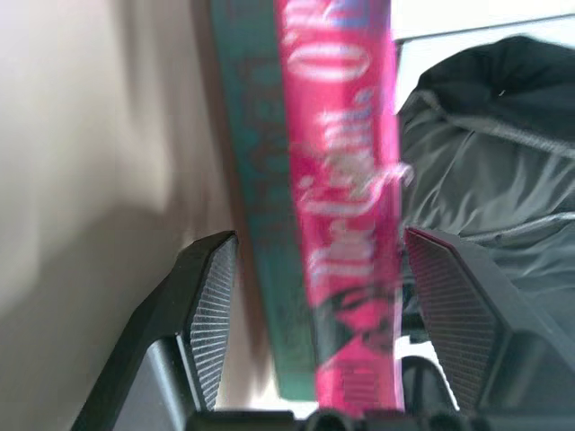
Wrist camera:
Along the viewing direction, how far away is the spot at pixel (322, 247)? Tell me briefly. 9.4cm from the camera.
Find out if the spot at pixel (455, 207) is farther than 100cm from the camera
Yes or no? no
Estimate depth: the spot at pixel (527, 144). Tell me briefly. Maybe 52.8cm.
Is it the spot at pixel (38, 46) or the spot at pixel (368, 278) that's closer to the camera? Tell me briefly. The spot at pixel (38, 46) is closer to the camera.
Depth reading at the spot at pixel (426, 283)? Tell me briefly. It's about 9.8cm away.
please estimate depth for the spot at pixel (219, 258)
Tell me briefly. It's about 9.4cm away.
